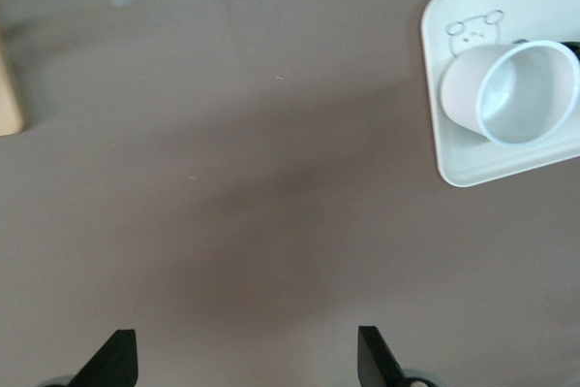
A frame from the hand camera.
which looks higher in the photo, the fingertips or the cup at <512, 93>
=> The cup at <512, 93>.
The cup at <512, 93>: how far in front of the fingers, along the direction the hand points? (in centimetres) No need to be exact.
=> 27 centimetres.
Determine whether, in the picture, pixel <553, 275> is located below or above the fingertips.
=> Above.
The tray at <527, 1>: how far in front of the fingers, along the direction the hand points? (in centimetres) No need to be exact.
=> 24 centimetres.
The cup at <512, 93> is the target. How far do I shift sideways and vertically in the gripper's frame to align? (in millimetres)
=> Right by 279 millimetres, up by 152 millimetres.
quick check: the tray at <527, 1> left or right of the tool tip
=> Right.
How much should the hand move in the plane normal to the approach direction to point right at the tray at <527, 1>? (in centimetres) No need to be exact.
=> Right by 27 centimetres, up by 24 centimetres.
